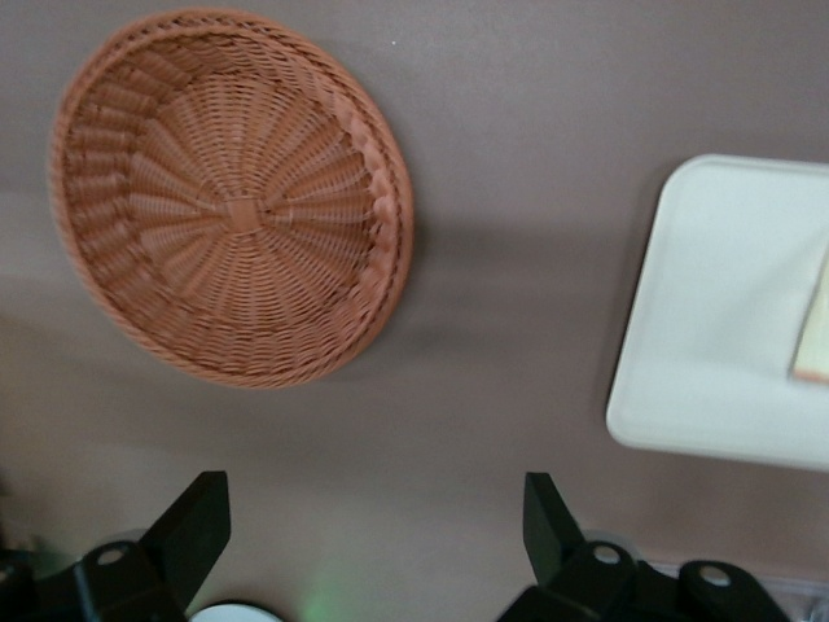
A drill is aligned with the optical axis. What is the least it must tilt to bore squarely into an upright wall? ~70 degrees.
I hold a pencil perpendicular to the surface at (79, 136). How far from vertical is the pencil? ~57 degrees.
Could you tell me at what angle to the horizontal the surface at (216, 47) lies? ~58 degrees.
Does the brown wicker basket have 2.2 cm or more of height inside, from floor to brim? Yes.
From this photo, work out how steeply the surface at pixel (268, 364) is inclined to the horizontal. ~45 degrees.
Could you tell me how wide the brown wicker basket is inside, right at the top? ~27.5 cm.
